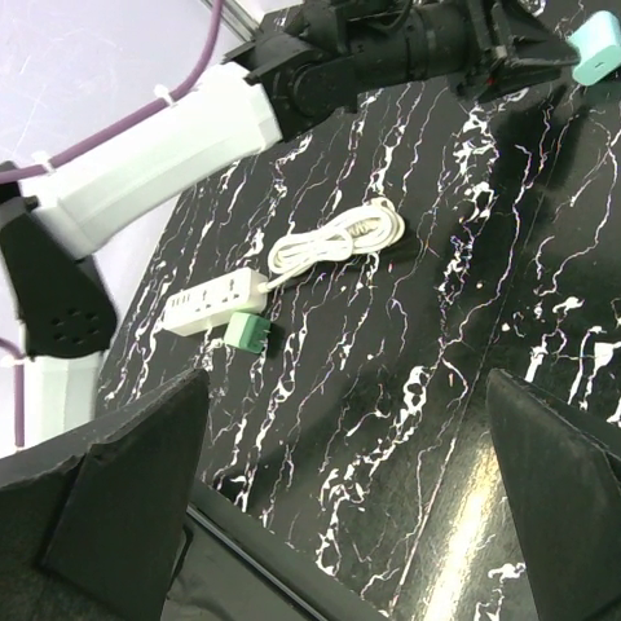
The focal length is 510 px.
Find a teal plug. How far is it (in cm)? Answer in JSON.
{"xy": [247, 330], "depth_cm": 58.0}
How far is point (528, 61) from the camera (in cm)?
41.7
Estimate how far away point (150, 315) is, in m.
0.756
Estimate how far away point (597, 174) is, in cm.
43.1
